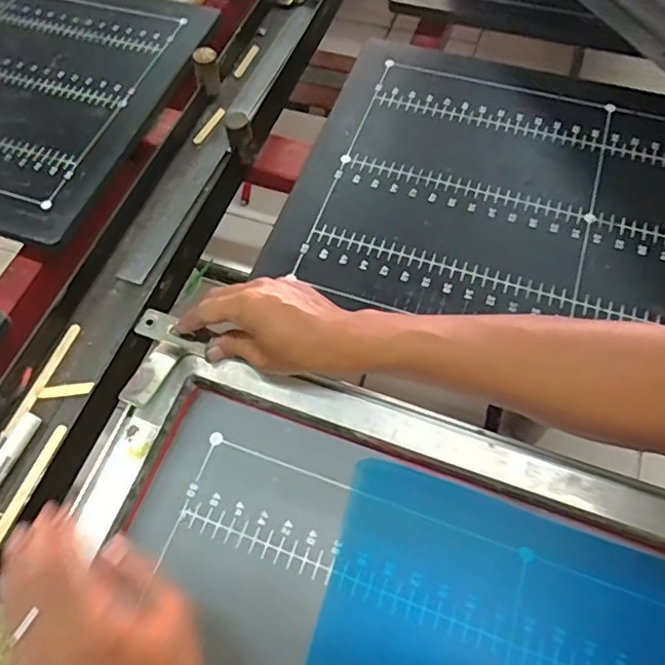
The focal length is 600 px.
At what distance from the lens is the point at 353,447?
48.2cm

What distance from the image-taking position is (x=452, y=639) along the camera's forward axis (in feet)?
1.386

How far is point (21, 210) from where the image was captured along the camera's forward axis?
1.988 ft

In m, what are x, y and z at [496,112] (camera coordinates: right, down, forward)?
(0.181, -0.246, 0.659)

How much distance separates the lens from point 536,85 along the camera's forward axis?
0.676 metres

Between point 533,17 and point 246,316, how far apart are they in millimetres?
566

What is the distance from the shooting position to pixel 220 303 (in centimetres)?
44.8

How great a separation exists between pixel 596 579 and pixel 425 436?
0.498 feet

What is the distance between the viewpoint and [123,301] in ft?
1.814

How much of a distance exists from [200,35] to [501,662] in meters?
0.757

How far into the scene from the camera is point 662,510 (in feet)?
1.430

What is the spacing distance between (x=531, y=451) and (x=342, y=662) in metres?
0.200

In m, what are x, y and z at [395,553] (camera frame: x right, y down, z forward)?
(0.045, 0.161, 0.448)

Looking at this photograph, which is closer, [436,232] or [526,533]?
[526,533]

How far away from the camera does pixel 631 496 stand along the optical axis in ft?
1.442

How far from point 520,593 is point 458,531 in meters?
0.057

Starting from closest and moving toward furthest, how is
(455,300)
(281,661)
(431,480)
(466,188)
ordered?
(281,661)
(431,480)
(455,300)
(466,188)

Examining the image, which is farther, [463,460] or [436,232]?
[436,232]

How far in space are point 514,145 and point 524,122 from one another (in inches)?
1.10

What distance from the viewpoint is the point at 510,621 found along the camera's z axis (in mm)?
428

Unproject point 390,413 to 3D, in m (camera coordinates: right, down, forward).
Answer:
(0.044, 0.062, 0.470)

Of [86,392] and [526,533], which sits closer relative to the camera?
[526,533]

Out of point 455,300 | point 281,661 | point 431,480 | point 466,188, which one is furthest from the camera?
point 466,188
